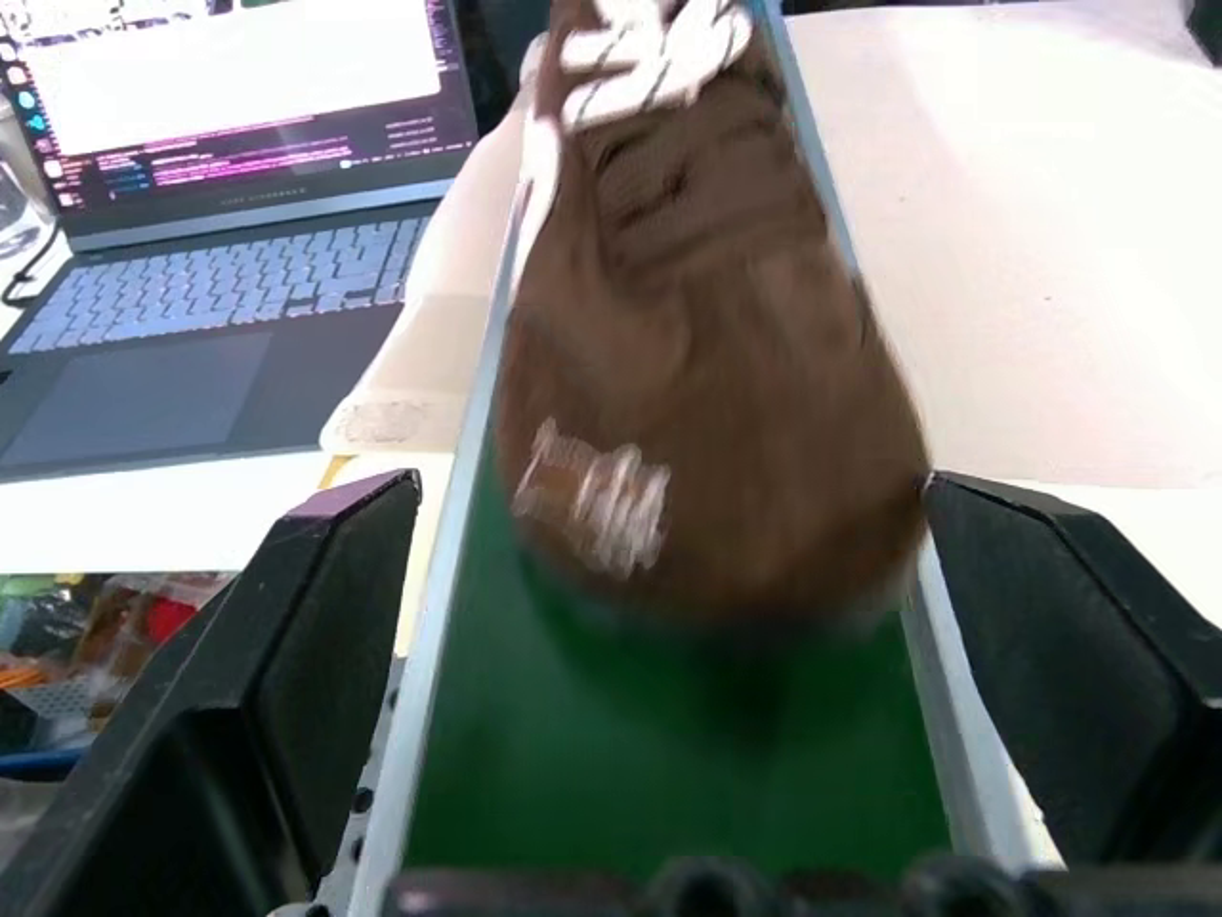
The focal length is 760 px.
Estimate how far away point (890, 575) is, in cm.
10.5
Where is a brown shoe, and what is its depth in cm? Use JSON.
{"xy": [711, 449], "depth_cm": 10.5}
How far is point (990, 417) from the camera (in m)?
0.222
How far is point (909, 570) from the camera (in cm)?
10.7
